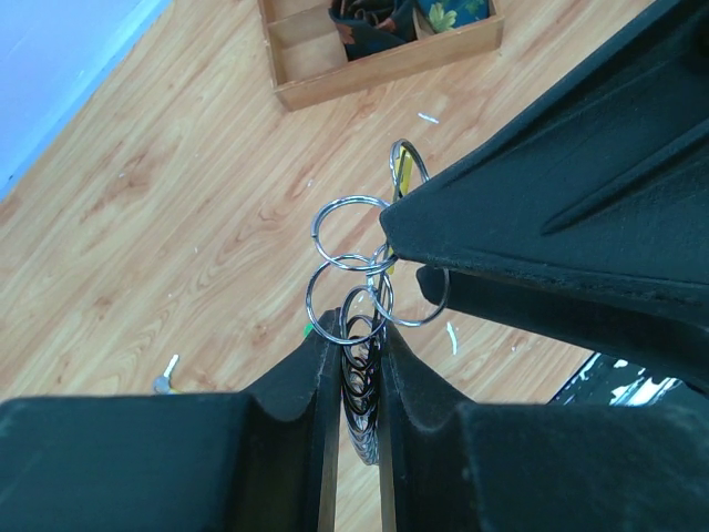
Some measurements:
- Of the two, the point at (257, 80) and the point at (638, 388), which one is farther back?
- The point at (257, 80)
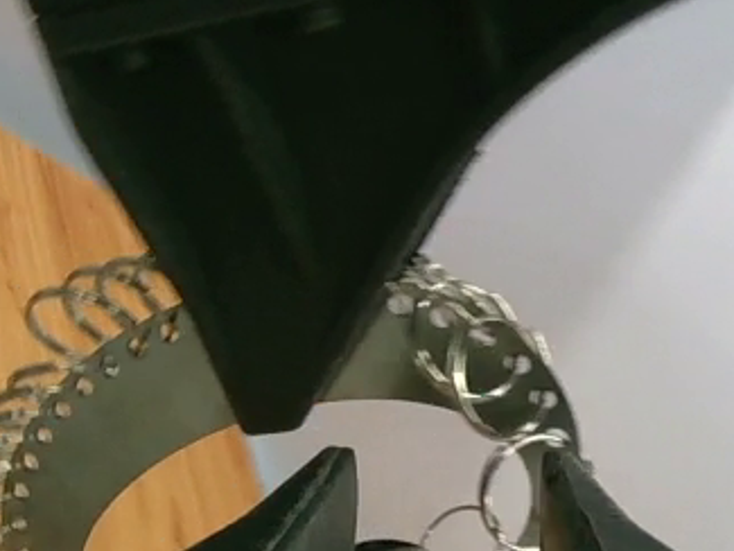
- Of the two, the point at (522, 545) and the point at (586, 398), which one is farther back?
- The point at (586, 398)
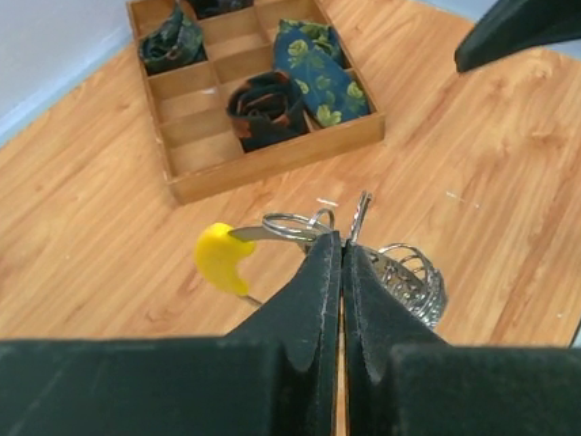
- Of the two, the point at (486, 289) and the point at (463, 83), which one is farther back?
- The point at (463, 83)
